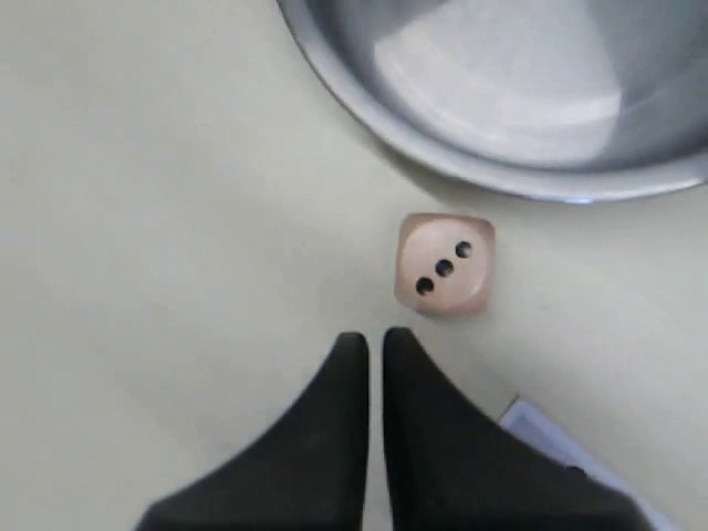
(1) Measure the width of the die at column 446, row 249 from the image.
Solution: About 2.9 cm
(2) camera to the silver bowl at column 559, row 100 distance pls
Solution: About 18.7 cm
